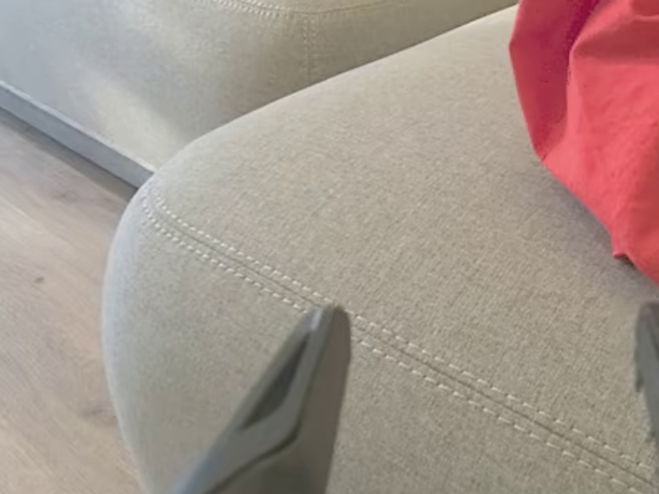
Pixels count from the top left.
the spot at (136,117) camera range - 33.7 in
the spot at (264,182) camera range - 14.8 in
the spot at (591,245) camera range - 11.5 in
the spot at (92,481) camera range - 26.3 in
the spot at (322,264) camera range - 12.9 in
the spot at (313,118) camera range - 16.3 in
